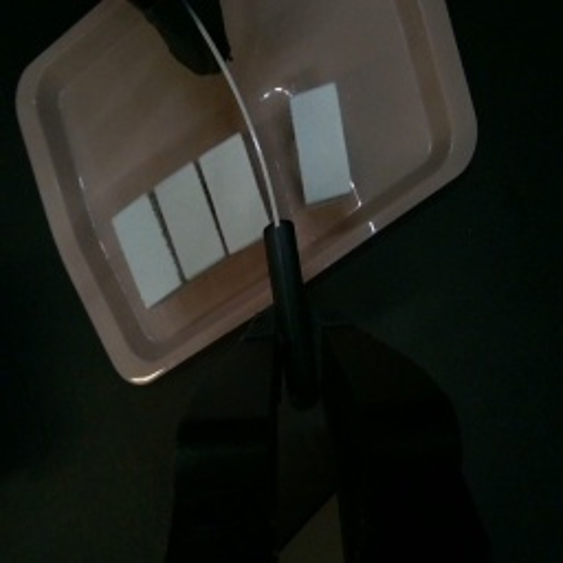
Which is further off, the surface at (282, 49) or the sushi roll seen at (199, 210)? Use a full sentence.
Comparing the sushi roll seen at (199, 210) and the surface at (282, 49), the more distant object is the surface at (282, 49).

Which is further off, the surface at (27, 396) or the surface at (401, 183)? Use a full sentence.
Comparing the surface at (401, 183) and the surface at (27, 396), the more distant object is the surface at (27, 396).

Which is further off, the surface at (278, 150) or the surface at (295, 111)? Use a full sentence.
Comparing the surface at (295, 111) and the surface at (278, 150), the more distant object is the surface at (278, 150).

